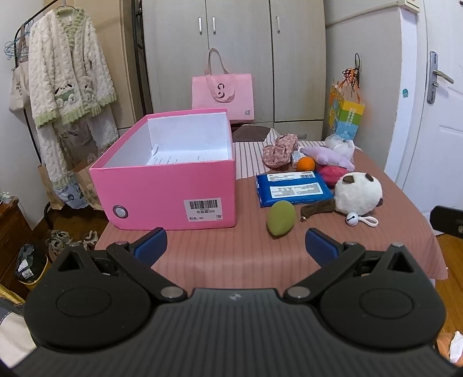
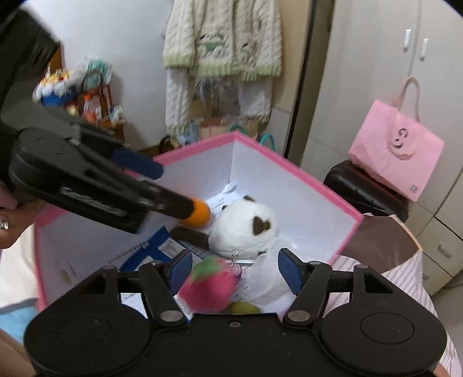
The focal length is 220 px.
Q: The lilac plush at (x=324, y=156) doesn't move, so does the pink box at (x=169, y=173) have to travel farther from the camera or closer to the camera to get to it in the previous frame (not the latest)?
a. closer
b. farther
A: b
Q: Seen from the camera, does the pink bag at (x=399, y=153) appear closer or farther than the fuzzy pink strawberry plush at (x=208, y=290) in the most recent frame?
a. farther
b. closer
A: a
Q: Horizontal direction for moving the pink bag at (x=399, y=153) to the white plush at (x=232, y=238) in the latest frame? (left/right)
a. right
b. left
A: b
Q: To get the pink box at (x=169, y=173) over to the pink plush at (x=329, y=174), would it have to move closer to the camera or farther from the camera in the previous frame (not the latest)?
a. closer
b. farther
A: b
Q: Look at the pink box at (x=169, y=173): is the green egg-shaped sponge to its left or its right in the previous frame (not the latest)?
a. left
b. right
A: b
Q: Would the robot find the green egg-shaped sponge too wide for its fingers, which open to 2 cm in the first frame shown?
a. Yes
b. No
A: a
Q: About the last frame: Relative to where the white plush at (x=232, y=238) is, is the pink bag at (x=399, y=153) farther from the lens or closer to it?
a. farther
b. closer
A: a
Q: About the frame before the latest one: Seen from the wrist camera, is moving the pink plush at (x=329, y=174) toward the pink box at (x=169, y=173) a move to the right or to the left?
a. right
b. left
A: b
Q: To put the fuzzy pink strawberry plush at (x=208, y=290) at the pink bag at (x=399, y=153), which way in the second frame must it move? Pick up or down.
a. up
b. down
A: a
